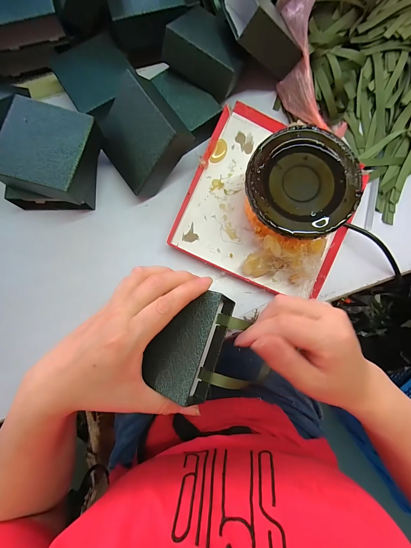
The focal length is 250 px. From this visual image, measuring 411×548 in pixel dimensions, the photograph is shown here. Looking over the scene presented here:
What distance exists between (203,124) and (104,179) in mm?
149

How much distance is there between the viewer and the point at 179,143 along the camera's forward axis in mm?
278

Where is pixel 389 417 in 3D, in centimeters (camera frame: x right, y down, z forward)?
(15.7, 12.3, 21.7)

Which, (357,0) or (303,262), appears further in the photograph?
(357,0)

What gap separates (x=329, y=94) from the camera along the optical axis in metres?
0.330

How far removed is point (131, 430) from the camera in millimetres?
411

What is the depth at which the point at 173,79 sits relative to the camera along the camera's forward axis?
1.071 feet

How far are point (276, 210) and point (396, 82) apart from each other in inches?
11.05

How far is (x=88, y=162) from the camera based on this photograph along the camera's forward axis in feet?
0.948

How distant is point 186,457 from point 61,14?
52.0 cm

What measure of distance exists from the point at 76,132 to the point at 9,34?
187mm

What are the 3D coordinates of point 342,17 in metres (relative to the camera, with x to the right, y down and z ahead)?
(0.170, -0.318, 0.315)

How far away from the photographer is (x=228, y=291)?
12.66 inches

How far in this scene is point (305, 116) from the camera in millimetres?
333

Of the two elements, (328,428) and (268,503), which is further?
(328,428)

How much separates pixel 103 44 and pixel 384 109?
0.392 meters

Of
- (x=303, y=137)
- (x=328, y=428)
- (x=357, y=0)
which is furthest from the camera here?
(x=328, y=428)

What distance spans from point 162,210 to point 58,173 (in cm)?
12.4

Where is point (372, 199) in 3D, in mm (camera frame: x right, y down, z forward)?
(223, -99, 338)

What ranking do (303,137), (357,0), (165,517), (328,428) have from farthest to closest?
(328,428), (357,0), (303,137), (165,517)

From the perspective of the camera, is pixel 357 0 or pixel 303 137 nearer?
pixel 303 137

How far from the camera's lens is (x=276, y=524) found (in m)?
0.182

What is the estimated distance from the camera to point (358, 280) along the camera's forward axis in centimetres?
32.8
